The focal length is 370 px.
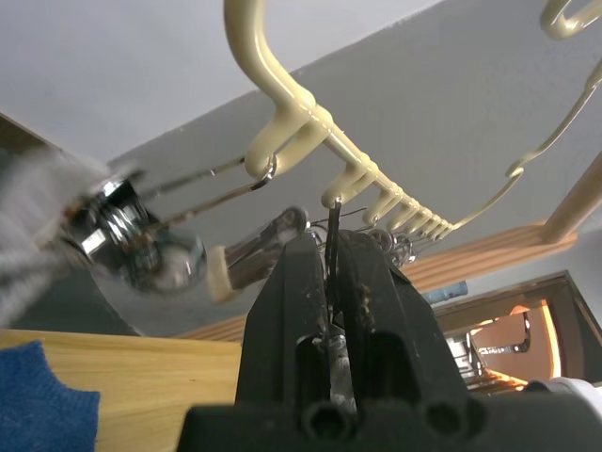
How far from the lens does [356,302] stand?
7.0 centimetres

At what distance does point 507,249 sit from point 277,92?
1.362 ft

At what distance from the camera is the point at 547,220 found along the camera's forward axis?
39.9 cm

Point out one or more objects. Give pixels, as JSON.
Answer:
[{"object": "metal clip", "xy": [155, 250]}]

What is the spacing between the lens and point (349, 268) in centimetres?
7.9

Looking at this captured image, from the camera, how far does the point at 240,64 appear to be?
0.077 m

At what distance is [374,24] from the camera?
88.2 cm

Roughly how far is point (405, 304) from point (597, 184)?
362 millimetres

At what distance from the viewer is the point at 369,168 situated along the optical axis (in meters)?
0.135

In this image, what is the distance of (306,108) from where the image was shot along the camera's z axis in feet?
0.280

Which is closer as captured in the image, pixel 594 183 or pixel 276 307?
pixel 276 307

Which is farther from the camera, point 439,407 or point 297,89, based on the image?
point 297,89

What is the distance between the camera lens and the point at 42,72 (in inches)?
33.27

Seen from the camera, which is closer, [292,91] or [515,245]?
[292,91]

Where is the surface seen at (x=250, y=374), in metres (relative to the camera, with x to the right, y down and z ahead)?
(-0.009, 0.026, 0.062)

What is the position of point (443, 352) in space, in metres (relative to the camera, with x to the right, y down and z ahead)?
(0.024, 0.022, 0.062)

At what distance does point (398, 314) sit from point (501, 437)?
0.025 m

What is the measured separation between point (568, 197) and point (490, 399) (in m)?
0.402
